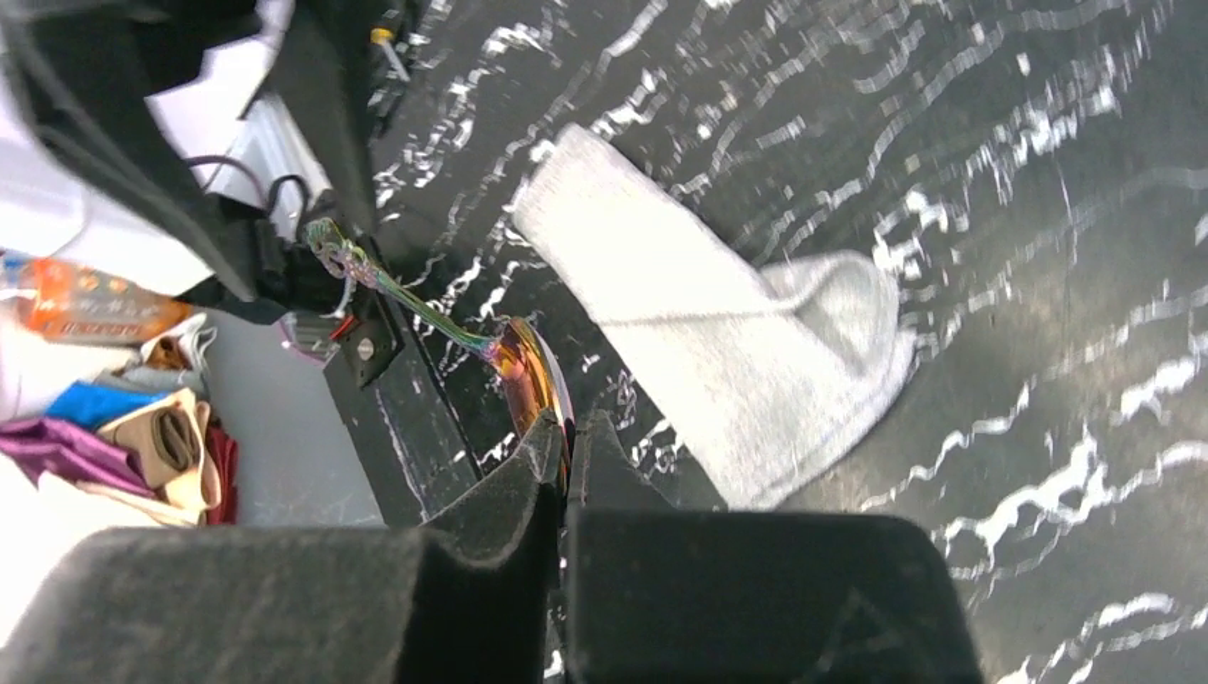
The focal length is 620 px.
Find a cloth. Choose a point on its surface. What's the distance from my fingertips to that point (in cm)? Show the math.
Where the fingertips would meet: at (572, 421), depth: about 14.9 cm
Cloth: at (47, 445), depth: about 71.9 cm
Ahead = object depth - fingertip depth = 71.9 - 14.9 = 57.0 cm
Right of the fingertips: about -64.9 cm
Down from the fingertips: about 9.7 cm
Straight-line distance = sqrt(ahead^2 + right^2 + down^2) = sqrt(57.0^2 + (-64.9)^2 + 9.7^2) = 86.9 cm
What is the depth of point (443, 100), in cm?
51.6
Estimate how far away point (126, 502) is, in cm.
68.3
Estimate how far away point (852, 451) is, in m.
0.321
